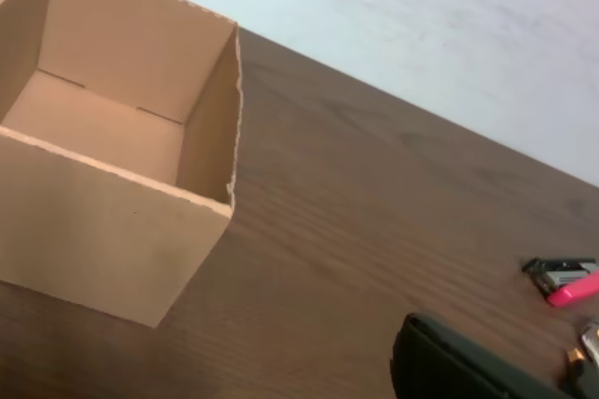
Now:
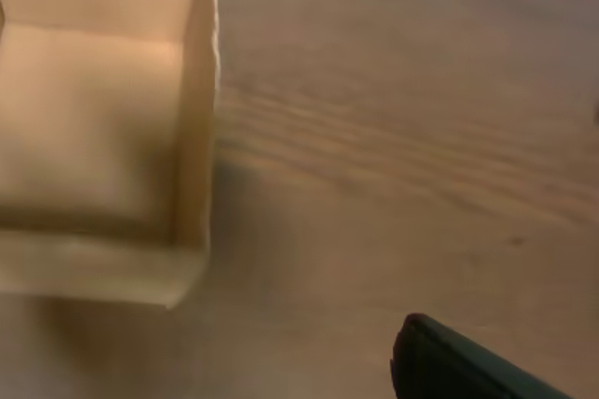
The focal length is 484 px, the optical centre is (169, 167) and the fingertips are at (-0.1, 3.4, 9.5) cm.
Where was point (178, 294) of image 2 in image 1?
[173, 299]
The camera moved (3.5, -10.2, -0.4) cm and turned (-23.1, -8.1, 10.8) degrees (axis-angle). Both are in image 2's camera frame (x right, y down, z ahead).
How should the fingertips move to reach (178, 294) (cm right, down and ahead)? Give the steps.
Same point in image 1: (173, 299)
Lens distortion: small
Corrected for the turn = (173, 299) rotated by (23.1, 8.1, -10.8) degrees = (248, 92)
Disparity in y = 92 - 294 = -202 px
Pixels from centre = 92 - 167 = -75 px
Depth = (focal length * move down - pixels from centre * move ahead) / disparity = (484 * (-10.2) - (-75) * (-0.4)) / (-202) = (-4936.8 - 30) / (-202) = -4966.8 / (-202) = 24.6 cm
Right of the camera = (x - centre x) * depth / focal length = (178 - 169) * 24.6 / 484 = 0.5 cm
Down from the camera = (y - centre y) * depth / focal length = (294 - 167) * 24.6 / 484 = 6.5 cm
Offset = (right, down, depth) - fingertips = (0.5, 6.5, 24.6) - (-0.1, 3.4, 9.5) = (0.6, 3.1, 15.1) cm
Between the fingers? no
